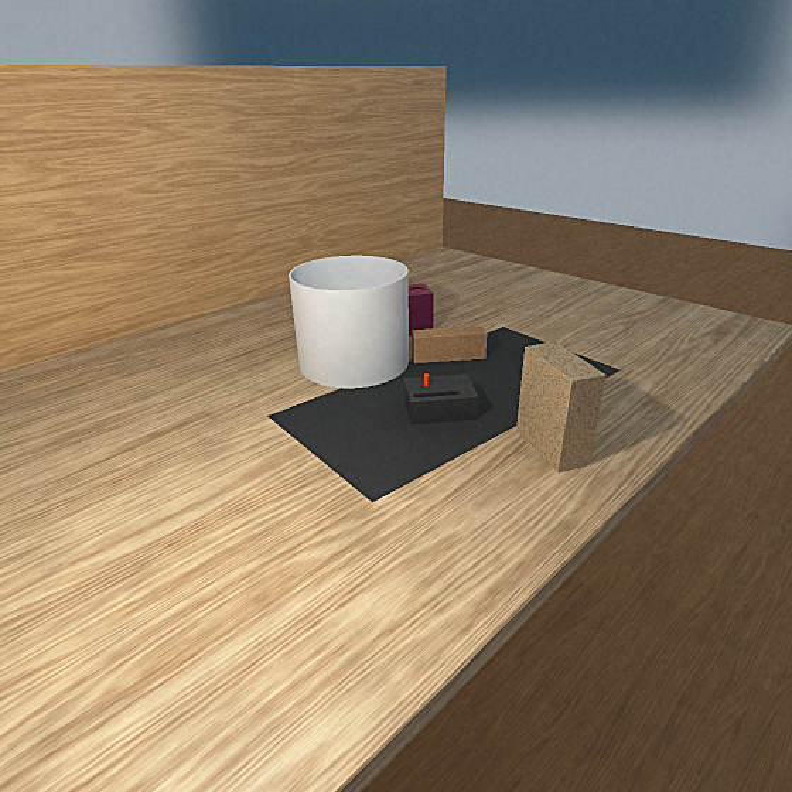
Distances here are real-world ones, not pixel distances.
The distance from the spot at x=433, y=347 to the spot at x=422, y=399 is 18.7 cm.
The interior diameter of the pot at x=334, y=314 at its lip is 17.4 cm.
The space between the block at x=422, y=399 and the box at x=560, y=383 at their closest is 5.6 cm.
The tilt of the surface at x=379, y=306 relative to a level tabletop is 90°.
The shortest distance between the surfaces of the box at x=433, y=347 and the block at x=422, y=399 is 11.6 cm.
